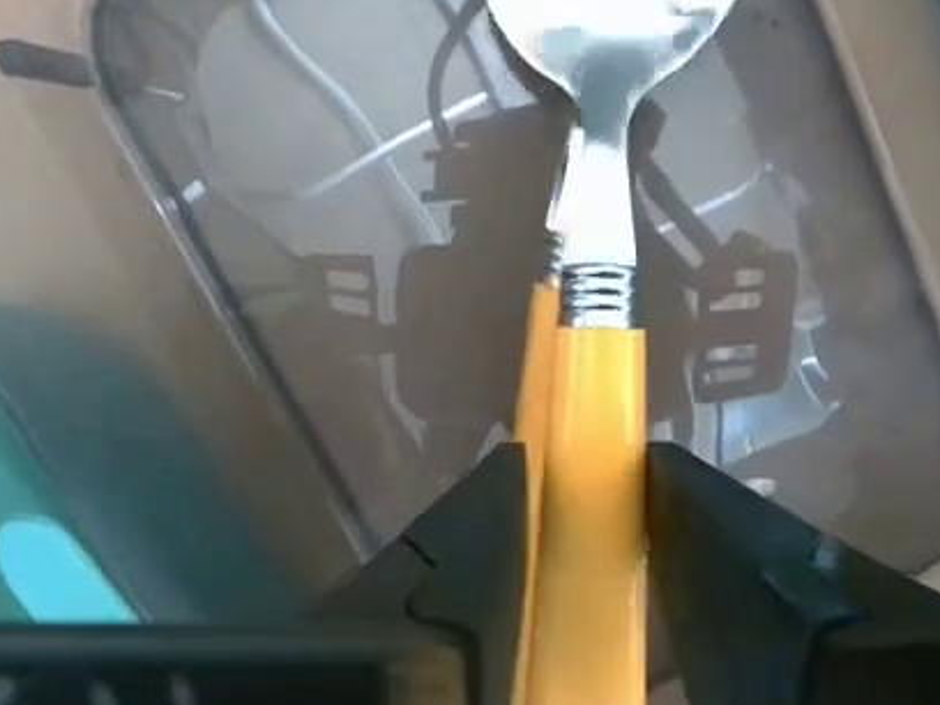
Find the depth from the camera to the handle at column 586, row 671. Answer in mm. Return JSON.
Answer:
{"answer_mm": 97}
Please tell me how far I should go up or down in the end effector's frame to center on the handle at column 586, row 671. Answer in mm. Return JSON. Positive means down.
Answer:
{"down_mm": 18}
